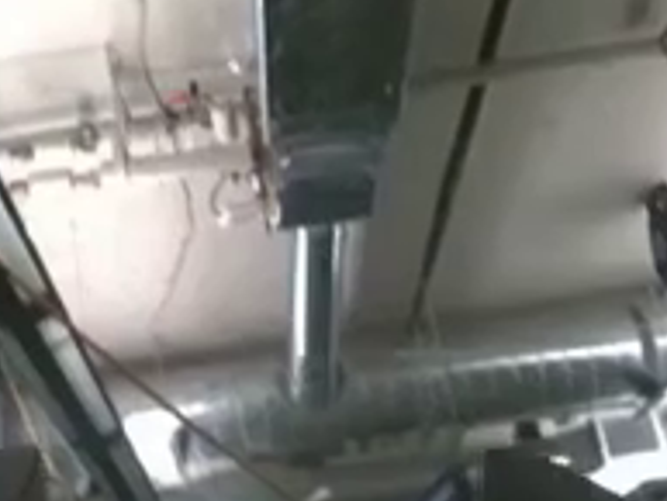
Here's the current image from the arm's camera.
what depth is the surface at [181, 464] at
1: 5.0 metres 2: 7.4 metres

1

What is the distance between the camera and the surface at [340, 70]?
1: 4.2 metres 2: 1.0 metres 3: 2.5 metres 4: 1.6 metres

3

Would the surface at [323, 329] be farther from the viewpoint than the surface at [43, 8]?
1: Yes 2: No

1

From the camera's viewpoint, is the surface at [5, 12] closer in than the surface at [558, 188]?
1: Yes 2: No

1

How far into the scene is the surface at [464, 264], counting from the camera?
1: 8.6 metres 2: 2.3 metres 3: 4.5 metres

3

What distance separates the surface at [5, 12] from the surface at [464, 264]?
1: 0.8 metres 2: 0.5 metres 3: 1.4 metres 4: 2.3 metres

4

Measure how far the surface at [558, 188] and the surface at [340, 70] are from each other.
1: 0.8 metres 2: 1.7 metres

2

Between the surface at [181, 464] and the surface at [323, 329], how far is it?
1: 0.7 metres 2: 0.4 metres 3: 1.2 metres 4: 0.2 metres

3

